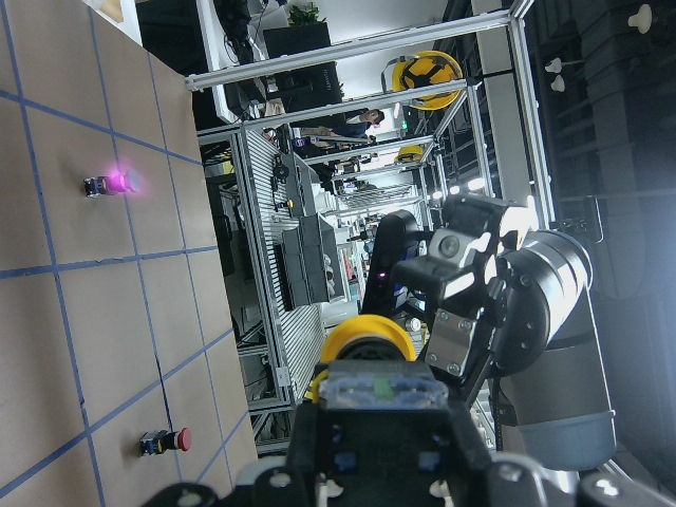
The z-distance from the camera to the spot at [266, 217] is 83.8 in.
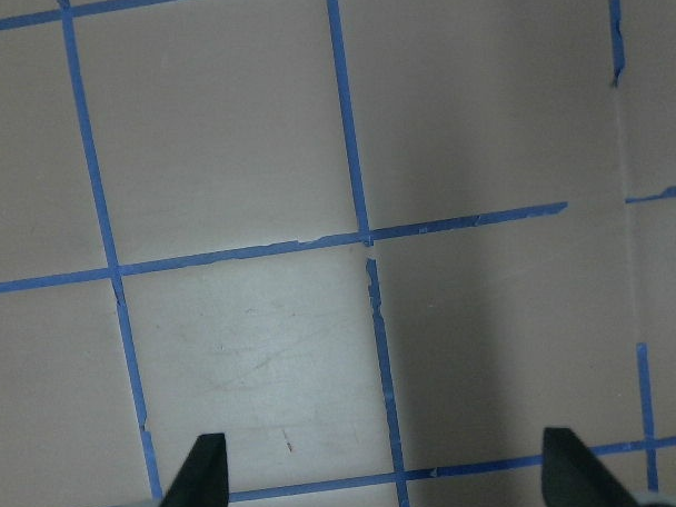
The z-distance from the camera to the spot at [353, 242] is 19.0 in.
